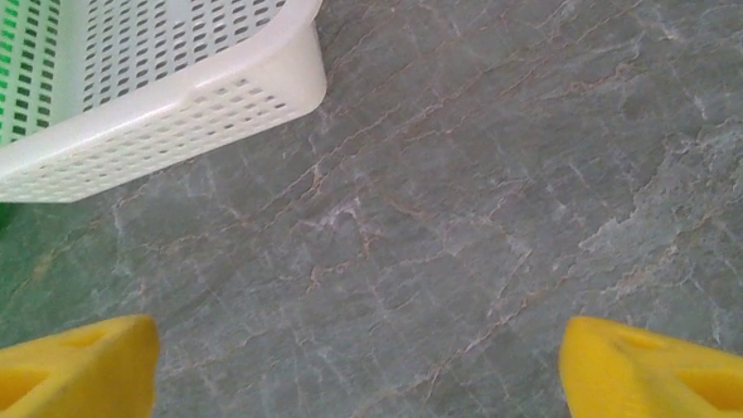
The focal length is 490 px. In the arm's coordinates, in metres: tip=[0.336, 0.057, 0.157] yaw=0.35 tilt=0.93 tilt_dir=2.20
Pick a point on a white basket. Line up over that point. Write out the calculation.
White basket: pixel (153, 22)
Where the gripper would land: (472, 360)
Offset right in the picture ≈ -0.206 m
Offset up in the picture ≈ 0.229 m
Picture right, in the arm's axes = (cos(yaw), sin(yaw)) = (cos(0.35), sin(0.35)) = (0.939, 0.343)
Picture up, in the arm's axes = (-sin(yaw), cos(yaw)) = (-0.343, 0.939)
Move = offset right · picture right + offset up · picture up = -0.206 · (0.939, 0.343) + 0.229 · (-0.343, 0.939) = (-0.272, 0.144) m
Target = tip + move = (0.336, 0.057) + (-0.272, 0.144) = (0.064, 0.201) m
Length of the move = √((-0.272)² + 0.144²) = 0.308 m
Already lined up (within 0.02 m)? 0.308 ≥ 0.02, so no
